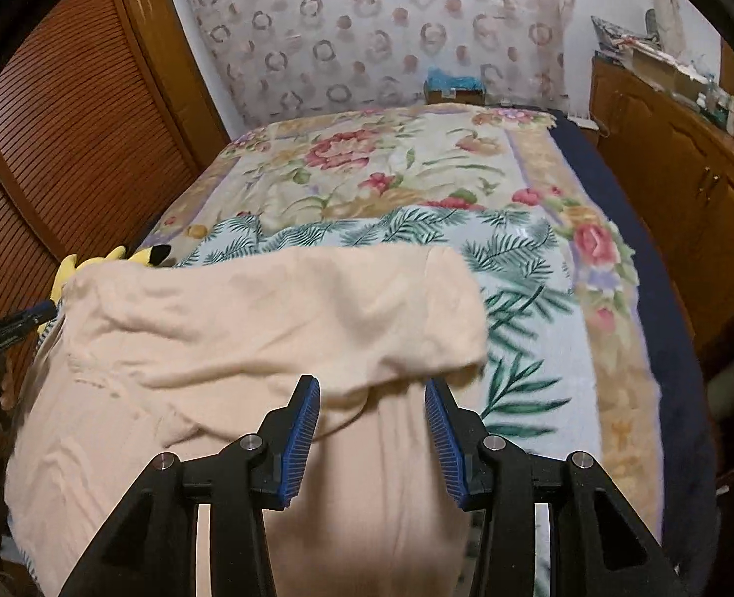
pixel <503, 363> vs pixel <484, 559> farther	pixel <503, 363>
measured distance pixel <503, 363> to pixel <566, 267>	16.7 inches
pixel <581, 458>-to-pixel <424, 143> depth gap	31.6 inches
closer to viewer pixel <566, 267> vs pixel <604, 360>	pixel <604, 360>
